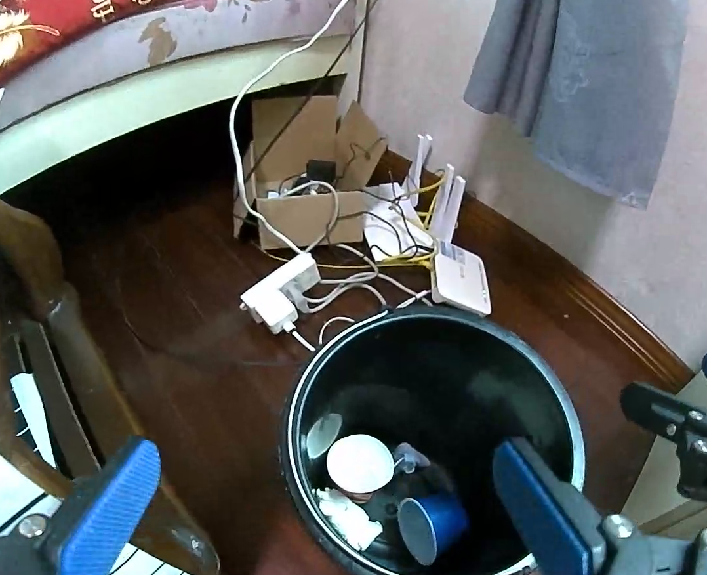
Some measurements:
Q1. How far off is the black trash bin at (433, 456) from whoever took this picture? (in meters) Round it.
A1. 0.48 meters

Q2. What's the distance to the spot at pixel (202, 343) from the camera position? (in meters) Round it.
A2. 0.60 meters

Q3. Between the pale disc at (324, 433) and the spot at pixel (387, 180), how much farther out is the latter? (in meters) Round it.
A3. 0.55 meters

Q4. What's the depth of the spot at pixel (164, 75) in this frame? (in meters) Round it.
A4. 0.54 meters

